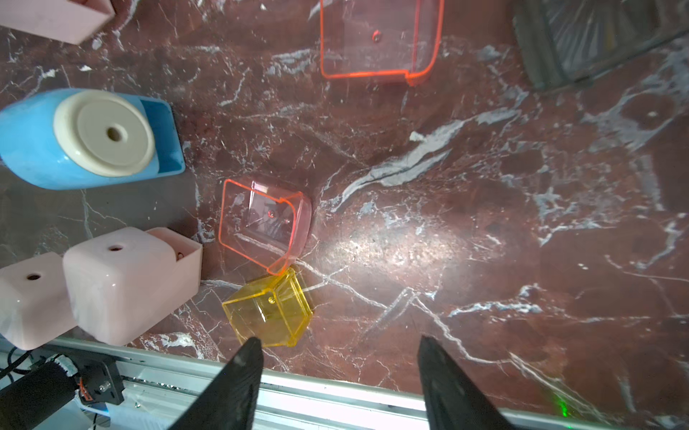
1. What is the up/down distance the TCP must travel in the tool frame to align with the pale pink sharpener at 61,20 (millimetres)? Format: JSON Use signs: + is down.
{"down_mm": -127}
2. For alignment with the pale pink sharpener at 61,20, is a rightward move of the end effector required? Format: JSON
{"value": false}
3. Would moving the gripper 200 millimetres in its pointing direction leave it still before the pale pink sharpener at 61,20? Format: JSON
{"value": false}
